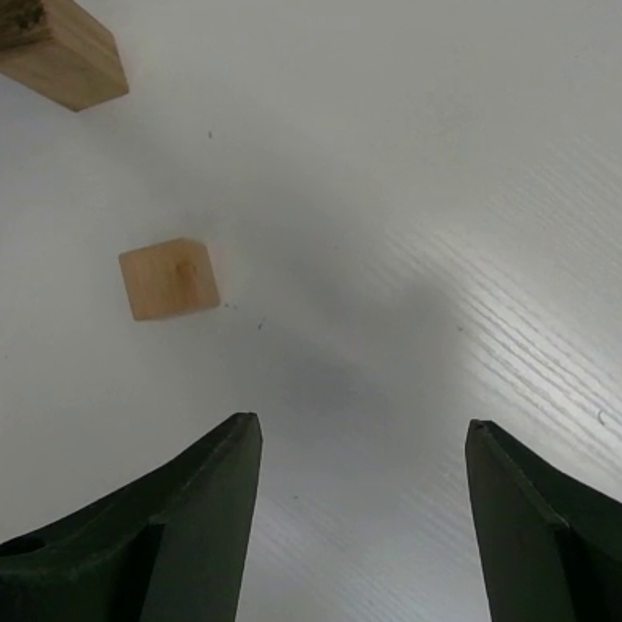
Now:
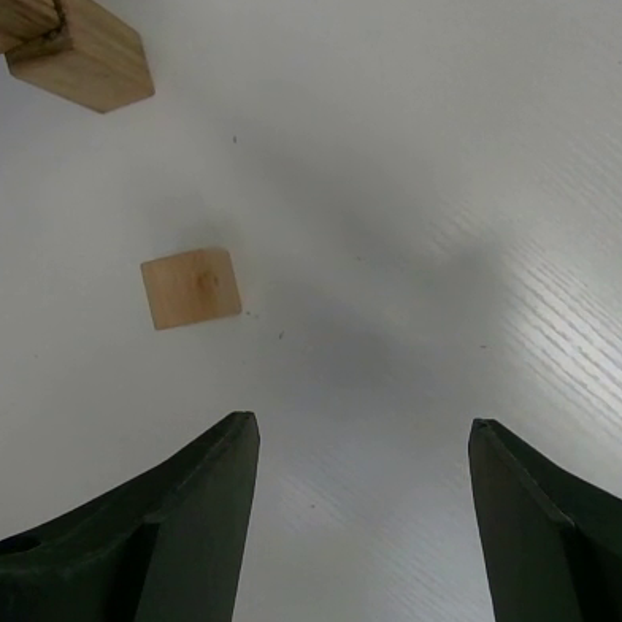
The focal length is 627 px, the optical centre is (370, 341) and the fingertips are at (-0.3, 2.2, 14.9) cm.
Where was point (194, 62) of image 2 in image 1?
[167, 61]
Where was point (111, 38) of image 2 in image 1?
[86, 33]
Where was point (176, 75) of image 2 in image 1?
[150, 74]
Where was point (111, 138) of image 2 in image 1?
[86, 136]
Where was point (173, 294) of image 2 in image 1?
[152, 283]
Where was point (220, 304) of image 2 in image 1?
[200, 294]
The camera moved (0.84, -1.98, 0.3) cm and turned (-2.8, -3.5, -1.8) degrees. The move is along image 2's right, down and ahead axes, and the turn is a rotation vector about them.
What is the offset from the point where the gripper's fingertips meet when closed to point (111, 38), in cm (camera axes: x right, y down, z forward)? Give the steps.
In image 1: (86, 33)
Lens distortion: small
Without the rotation = (86, 33) rotated by (2.8, 3.5, 1.8) degrees = (135, -6)
Disparity in y = -6 - 38 = -44 px
Pixels from centre = -6 - 341 = -347 px
Depth = (focal length * move down - pixels from centre * move ahead) / disparity = (627 * (-1.98) - (-347) * 0.3) / (-44) = (-1241.46 - (-104.1)) / (-44) = -1137.36 / (-44) = 25.8 cm
Right of the camera: about -10.8 cm
Down from the camera: about -12.7 cm
From the fingertips = (right, down, depth) - fingertips = (-10.8, -12.7, 25.8) - (-0.3, 2.2, 14.9) = (-10.5, -14.9, 10.9) cm
If I closed now, would that point be between the fingertips? no
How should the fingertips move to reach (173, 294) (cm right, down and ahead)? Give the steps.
In image 1: (152, 283)
Lens distortion: small
Without the rotation = (152, 283) rotated by (2.8, 3.5, 1.8) degrees = (195, 247)
Disparity in y = 247 - 294 = -47 px
Pixels from centre = 247 - 341 = -94 px
Depth = (focal length * move down - pixels from centre * move ahead) / disparity = (627 * (-1.98) - (-94) * 0.3) / (-47) = (-1241.46 - (-28.2)) / (-47) = -1213.26 / (-47) = 25.8 cm
Right of the camera = (x - centre x) * depth / focal length = (173 - 370) * 25.8 / 627 = -8.1 cm
Down from the camera = (y - centre y) * depth / focal length = (294 - 341) * 25.8 / 627 = -1.9 cm
From the fingertips = (right, down, depth) - fingertips = (-8.1, -1.9, 25.8) - (-0.3, 2.2, 14.9) = (-7.8, -4.1, 10.9) cm
If I closed now, would that point be between the fingertips? no
